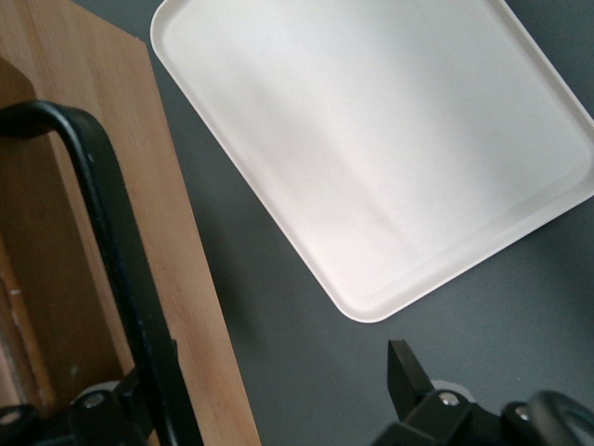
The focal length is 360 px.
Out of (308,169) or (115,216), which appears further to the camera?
(308,169)

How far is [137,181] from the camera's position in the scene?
0.160m

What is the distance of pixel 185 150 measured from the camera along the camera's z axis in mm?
382

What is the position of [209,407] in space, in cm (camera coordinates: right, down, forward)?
(-4.3, 8.7, 16.8)

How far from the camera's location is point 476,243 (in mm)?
327

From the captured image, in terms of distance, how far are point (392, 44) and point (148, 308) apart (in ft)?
1.005

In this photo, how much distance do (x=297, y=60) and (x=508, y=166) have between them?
214 millimetres

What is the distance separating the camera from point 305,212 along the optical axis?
0.360m

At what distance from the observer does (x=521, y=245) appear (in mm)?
319

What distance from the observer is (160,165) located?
18.0 centimetres

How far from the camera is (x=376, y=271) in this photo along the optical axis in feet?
1.161

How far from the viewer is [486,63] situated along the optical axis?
0.990 feet

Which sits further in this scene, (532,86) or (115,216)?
(532,86)

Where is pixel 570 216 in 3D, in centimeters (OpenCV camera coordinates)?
(23.3, -0.6, 30.6)

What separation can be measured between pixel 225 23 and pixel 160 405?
0.351 meters

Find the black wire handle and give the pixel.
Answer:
(111, 251)

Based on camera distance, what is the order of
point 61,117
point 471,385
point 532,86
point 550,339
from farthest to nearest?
point 471,385 → point 550,339 → point 532,86 → point 61,117

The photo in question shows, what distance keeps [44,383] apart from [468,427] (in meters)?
0.120
